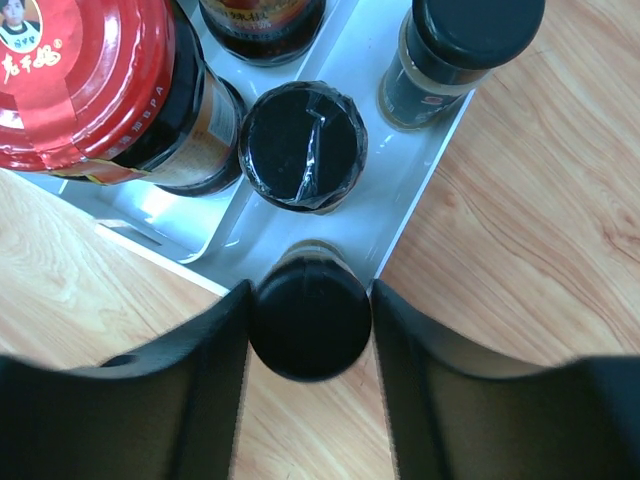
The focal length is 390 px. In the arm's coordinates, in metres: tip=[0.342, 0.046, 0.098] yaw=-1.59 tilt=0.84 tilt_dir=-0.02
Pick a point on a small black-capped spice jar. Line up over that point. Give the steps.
Small black-capped spice jar: at (309, 318)
Where the gripper would land: (312, 291)
Gap right in the picture ≈ -0.001 m
Gap up in the picture ≈ -0.003 m
Picture right, in the arm's axes = (cos(yaw), sin(yaw)) = (cos(-1.59), sin(-1.59)) = (-0.019, -1.000)
Picture up, in the arm's axes = (-sin(yaw), cos(yaw)) = (1.000, -0.019)
Move = gap right * picture right + gap up * picture up = -0.001 * (-0.019, -1.000) + (-0.003) * (1.000, -0.019) = (-0.003, 0.001) m
New position = tip + move = (0.342, 0.046) + (-0.003, 0.001) = (0.339, 0.047) m
Distance to move = sqrt((-0.003)^2 + 0.001^2) = 0.003 m
Lined up before moving (within 0.02 m)? 0.003 < 0.02, so yes
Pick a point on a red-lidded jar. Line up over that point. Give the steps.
Red-lidded jar: at (85, 80)
Where the gripper would land: (312, 291)
Gap right in the picture ≈ -0.052 m
Gap up in the picture ≈ 0.059 m
Picture right, in the arm's axes = (cos(yaw), sin(yaw)) = (cos(-1.59), sin(-1.59)) = (-0.019, -1.000)
Picture up, in the arm's axes = (-sin(yaw), cos(yaw)) = (1.000, -0.019)
Move = gap right * picture right + gap up * picture up = -0.052 * (-0.019, -1.000) + 0.059 * (1.000, -0.019) = (0.060, 0.051) m
New position = tip + move = (0.342, 0.046) + (0.060, 0.051) = (0.402, 0.097) m
Distance to move = sqrt(0.060^2 + 0.051^2) = 0.079 m
Lined up before moving (within 0.02 m)? 0.079 >= 0.02, so no
